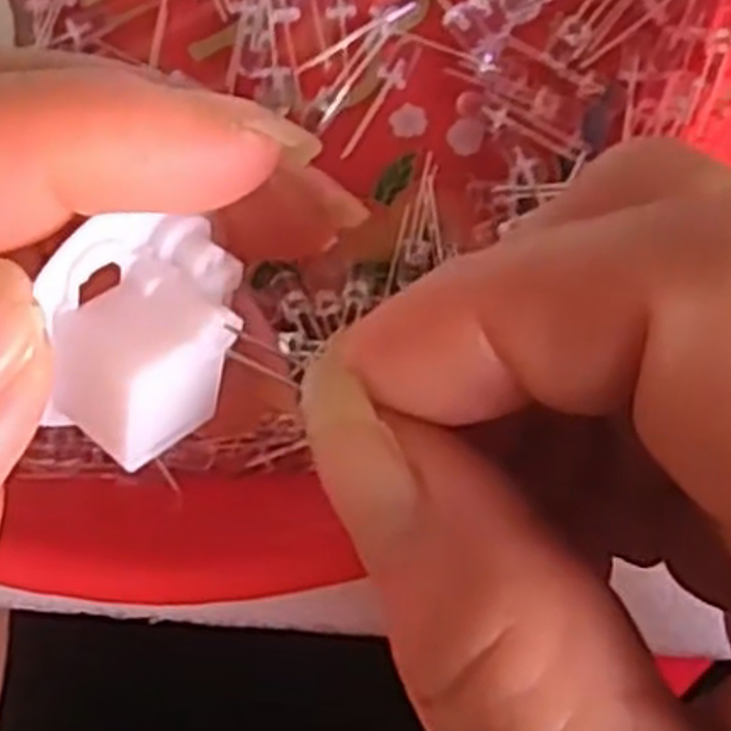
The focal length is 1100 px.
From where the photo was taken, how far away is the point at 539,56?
0.195m

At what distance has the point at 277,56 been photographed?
198 millimetres

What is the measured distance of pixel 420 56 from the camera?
7.76 inches

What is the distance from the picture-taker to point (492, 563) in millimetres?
109

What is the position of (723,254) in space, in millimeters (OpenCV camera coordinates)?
(29, -9, 92)

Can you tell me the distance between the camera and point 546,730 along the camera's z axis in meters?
0.104

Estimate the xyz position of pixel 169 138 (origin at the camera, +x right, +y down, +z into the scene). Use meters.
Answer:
(-0.020, -0.023, 0.110)

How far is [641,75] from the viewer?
7.65 inches

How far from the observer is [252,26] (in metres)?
0.198

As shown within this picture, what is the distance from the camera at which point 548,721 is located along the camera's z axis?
4.10 inches

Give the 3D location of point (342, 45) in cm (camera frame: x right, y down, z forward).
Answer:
(-0.4, -5.8, 19.6)

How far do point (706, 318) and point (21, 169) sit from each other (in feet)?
0.212

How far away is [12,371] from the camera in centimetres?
10.8
